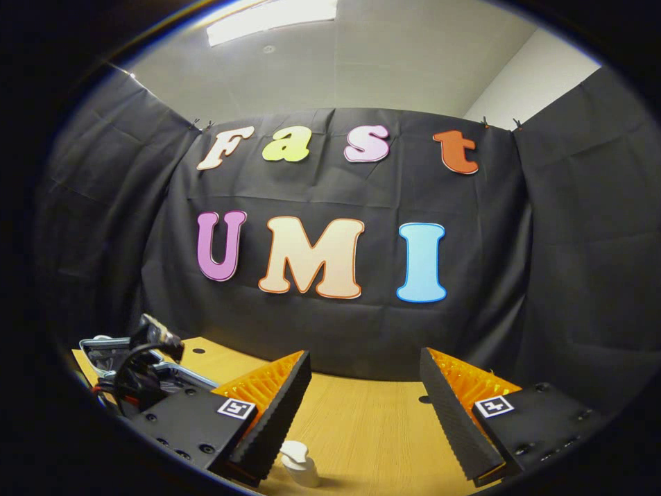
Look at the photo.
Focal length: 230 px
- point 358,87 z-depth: 178 cm
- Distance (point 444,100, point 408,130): 171 cm
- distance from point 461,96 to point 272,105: 219 cm
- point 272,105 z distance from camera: 215 cm
